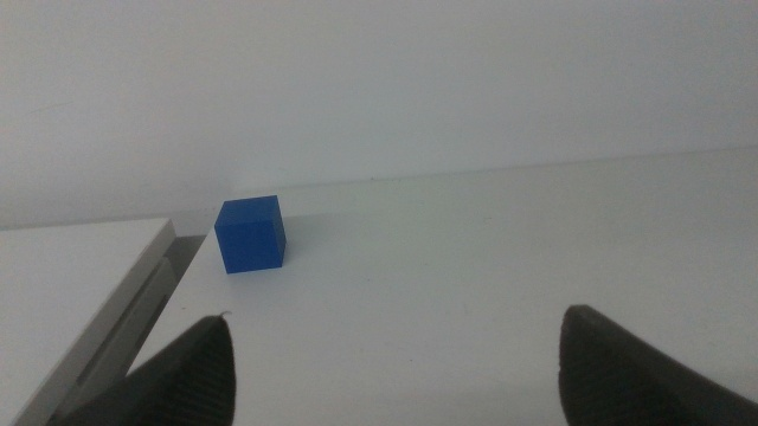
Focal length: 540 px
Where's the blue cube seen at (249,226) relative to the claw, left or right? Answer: left
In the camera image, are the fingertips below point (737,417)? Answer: no
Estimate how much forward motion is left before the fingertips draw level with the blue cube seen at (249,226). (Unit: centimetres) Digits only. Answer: 32.8
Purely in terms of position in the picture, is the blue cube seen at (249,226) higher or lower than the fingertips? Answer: higher
